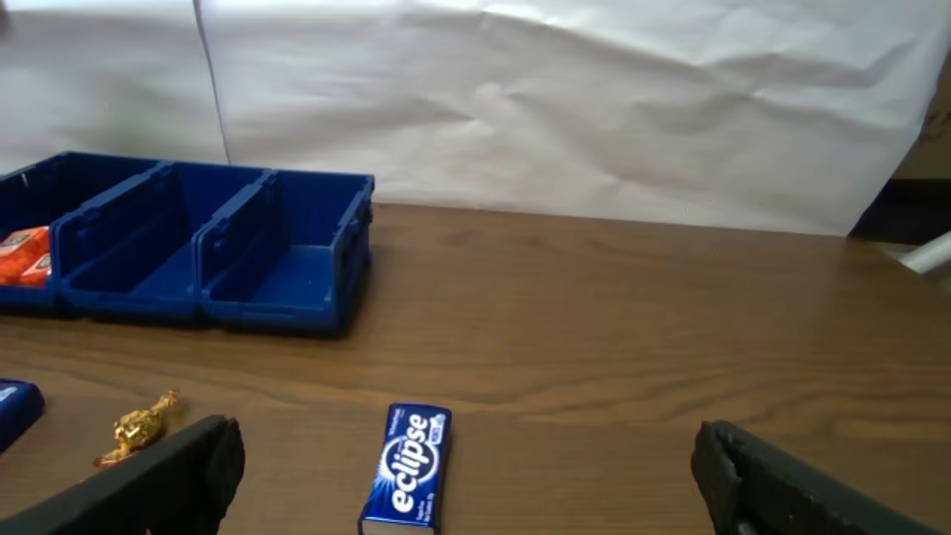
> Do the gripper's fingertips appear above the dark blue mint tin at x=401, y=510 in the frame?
yes
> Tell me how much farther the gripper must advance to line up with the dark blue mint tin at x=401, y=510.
around 7.8 centimeters
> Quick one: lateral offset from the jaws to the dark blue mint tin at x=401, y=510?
left: 3.6 centimeters
